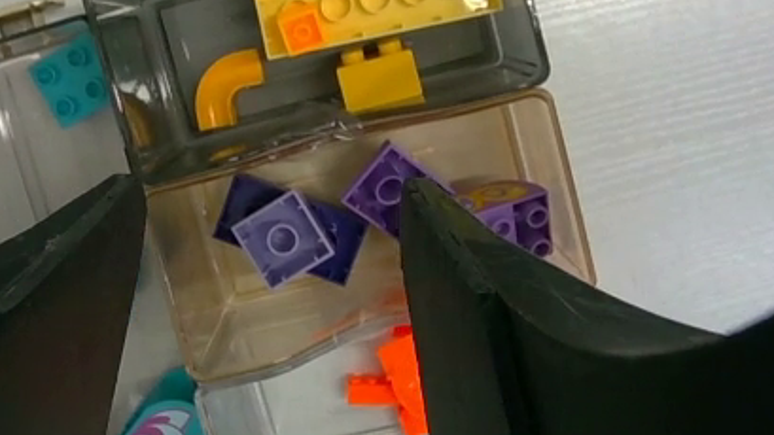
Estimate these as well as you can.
Please say whether the purple brick near column 284, row 241 is narrow enough for gripper fingers that open to 1.6 centimetres.
Answer:
no
which way does the purple brick near column 284, row 241 move in the image to get to the hollow teal block near column 70, row 80, up or down?
Answer:
up
Which way, left or right, should the small orange plastic brick near column 298, row 19 be dragged across the image to reach the hollow teal block near column 70, row 80?
Answer:
left
Moving the purple brick near column 284, row 241 horizontally to reach the hollow teal block near column 70, row 80: right or left?
Answer:
left
Should the small orange plastic brick near column 298, row 19 go down or up in the frame in order to reach the purple brick near column 284, row 241?
Answer:
down
